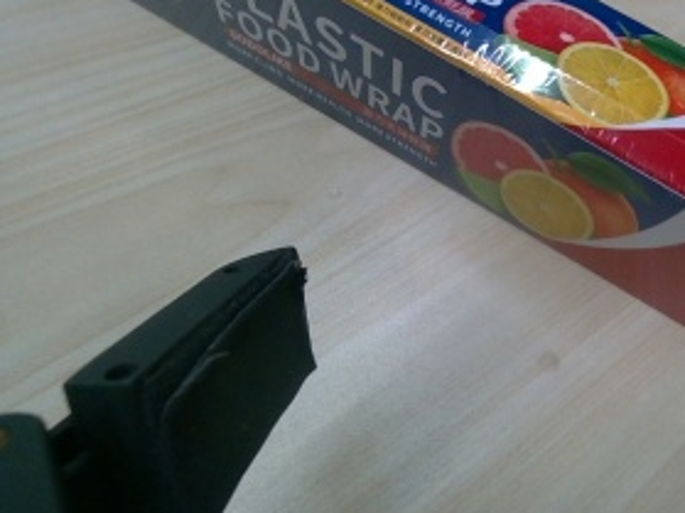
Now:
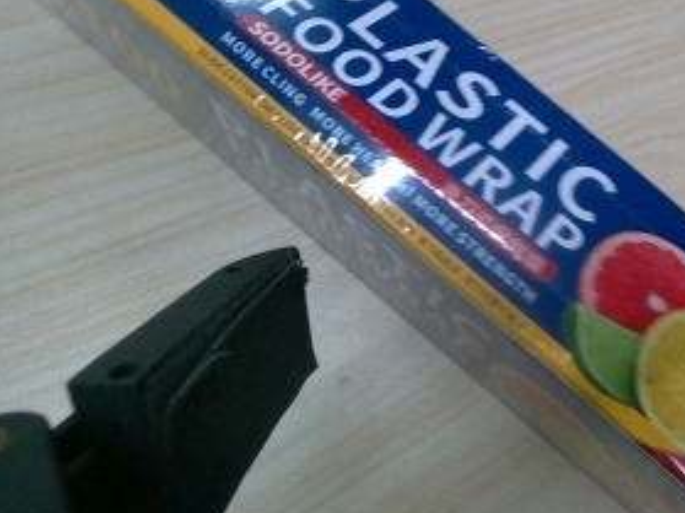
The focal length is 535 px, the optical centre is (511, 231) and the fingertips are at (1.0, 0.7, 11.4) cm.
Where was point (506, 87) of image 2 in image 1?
out of view
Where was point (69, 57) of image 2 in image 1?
out of view
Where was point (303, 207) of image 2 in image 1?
[284, 50]
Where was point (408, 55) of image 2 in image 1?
out of view
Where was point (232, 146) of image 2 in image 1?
[220, 11]
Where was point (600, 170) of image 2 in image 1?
out of view
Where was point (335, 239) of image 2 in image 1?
[312, 73]
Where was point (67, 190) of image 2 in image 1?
[82, 75]
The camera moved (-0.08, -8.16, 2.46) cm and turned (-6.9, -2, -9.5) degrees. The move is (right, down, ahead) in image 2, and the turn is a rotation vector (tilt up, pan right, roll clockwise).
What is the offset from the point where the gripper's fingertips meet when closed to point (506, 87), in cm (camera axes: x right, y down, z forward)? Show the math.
In image 1: out of view, so can't triangulate
Depth by eye ≈ 12.2 cm
Right of the camera = (x - centre x) · depth / focal length = (506 - 511) · 12.2 / 535 = -0.1 cm
Down from the camera = (y - centre y) · depth / focal length = (87 - 231) · 12.2 / 535 = -3.3 cm
From the fingertips = (right, down, depth) - fingertips = (-0.1, -3.3, 12.2) - (1.0, 0.7, 11.4) = (-1.1, -4.0, 0.8) cm
Would closing now pinch that exact spot? no
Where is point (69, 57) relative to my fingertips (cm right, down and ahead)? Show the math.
In image 1: out of view, so can't triangulate
Depth by eye ≈ 15.3 cm
Right of the camera ≈ -12.8 cm
Down from the camera ≈ -5.0 cm
From the fingertips = (right, down, depth) - fingertips = (-12.8, -5.0, 15.3) - (1.0, 0.7, 11.4) = (-13.8, -5.7, 3.9) cm
Would closing now pinch that exact spot? no
